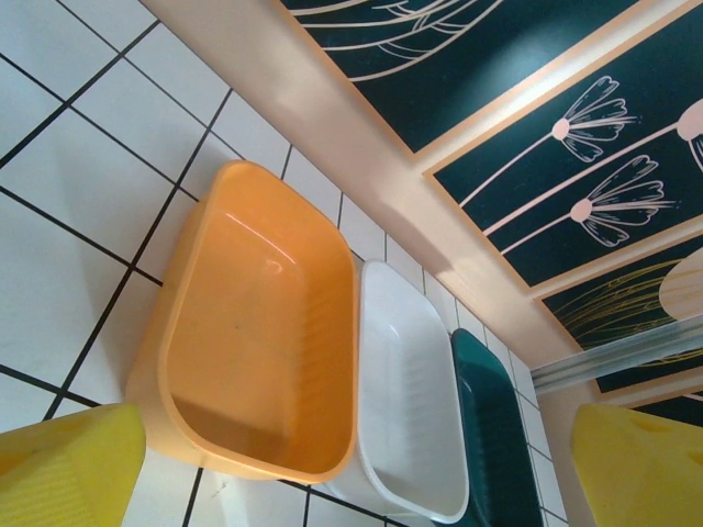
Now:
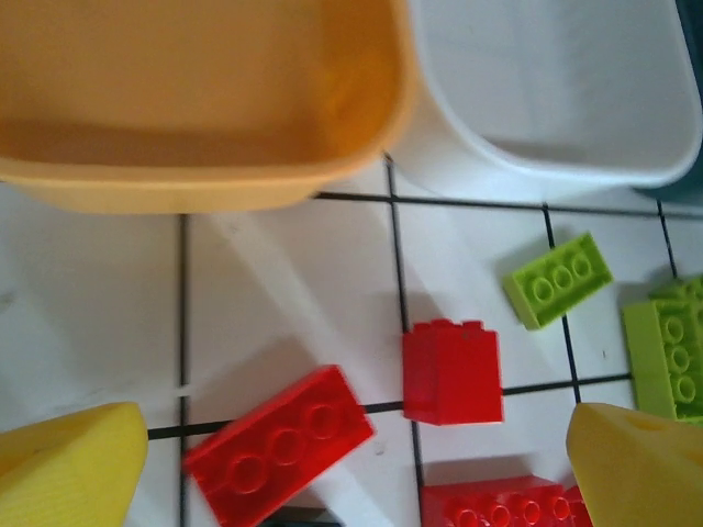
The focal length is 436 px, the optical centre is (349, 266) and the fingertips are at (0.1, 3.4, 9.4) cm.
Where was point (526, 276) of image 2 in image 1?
out of view
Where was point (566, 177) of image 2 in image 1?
[406, 508]
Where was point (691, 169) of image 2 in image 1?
[460, 519]
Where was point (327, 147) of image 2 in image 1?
[291, 457]
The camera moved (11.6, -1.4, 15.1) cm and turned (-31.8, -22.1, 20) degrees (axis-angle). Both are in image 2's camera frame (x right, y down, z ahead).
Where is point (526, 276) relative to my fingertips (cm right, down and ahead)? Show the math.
Match in image 1: out of view, so can't triangulate
Depth by eye ≈ 22.9 cm
Right of the camera = (x − centre x) × depth / focal length = (526 − 349) × 22.9 / 436 = 9.3 cm
Down from the camera = (y − centre y) × depth / focal length = (276 − 266) × 22.9 / 436 = 0.5 cm
Offset = (right, down, depth) − fingertips = (9.3, 0.5, 22.9) − (0.1, 3.4, 9.4) = (9.2, -2.9, 13.5) cm
Between the fingers? no
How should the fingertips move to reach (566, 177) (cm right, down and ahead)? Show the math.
Match in image 1: (406, 508)
Lens distortion: small
Corrected for the turn = (406, 508) rotated by (31.8, 22.1, -20) degrees = (621, 197)
Shift in x = 621 − 566 = 55 px
Pixels from centre = 621 − 349 = 272 px
Depth = (focal length × move right − pixels from centre × move ahead) / shift = (436 × 11.6 − 272 × 15.1) / 55 = (5057.6 − 4107.2) / 55 = 950.4 / 55 = 17.3 cm
Right of the camera = (x − centre x) × depth / focal length = (566 − 349) × 17.3 / 436 = 8.6 cm
Down from the camera = (y − centre y) × depth / focal length = (177 − 266) × 17.3 / 436 = -3.5 cm
Offset = (right, down, depth) − fingertips = (8.6, -3.5, 17.3) − (0.1, 3.4, 9.4) = (8.5, -6.9, 7.9) cm
Between the fingers? no
